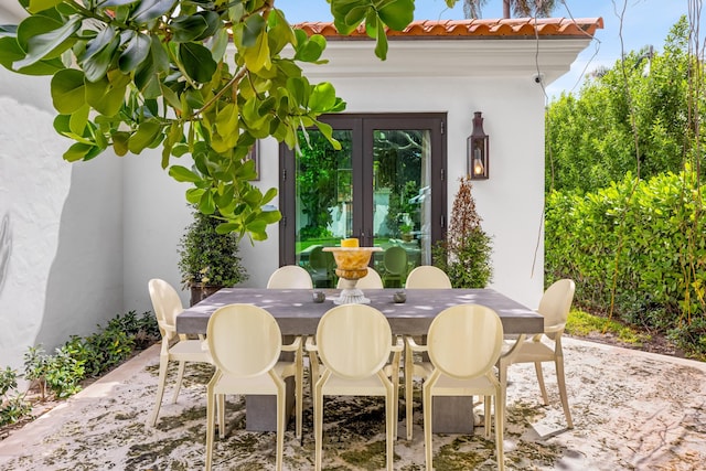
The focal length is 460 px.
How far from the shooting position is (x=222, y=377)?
8.98 ft

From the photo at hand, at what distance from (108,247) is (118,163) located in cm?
105

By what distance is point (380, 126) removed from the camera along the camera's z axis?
5465 mm

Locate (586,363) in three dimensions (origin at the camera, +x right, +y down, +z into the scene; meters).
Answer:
(2.29, 1.26, 4.55)

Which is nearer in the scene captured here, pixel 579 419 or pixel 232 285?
pixel 579 419

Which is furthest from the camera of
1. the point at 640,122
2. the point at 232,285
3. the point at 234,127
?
the point at 640,122

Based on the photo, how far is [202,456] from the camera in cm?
277

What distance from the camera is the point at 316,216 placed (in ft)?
18.2

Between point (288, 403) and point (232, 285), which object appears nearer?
point (288, 403)

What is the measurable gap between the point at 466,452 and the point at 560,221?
5163 millimetres

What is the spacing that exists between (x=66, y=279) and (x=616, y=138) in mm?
7761

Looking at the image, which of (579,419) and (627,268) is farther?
(627,268)

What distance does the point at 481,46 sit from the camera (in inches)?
192

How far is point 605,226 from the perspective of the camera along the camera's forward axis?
19.8ft

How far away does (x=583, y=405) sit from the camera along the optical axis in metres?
3.56

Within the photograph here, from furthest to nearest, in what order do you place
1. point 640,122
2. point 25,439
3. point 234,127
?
point 640,122 > point 25,439 > point 234,127

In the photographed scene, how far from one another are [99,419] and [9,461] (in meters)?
0.62

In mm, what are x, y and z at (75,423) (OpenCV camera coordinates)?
(-1927, 1303, 3217)

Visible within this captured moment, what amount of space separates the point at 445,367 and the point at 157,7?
2409 millimetres

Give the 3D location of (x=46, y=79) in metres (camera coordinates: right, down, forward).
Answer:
(-2.71, -1.38, 4.10)

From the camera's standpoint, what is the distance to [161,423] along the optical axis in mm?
3219

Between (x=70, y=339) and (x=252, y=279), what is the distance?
6.41 ft

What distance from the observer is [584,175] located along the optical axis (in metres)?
8.15
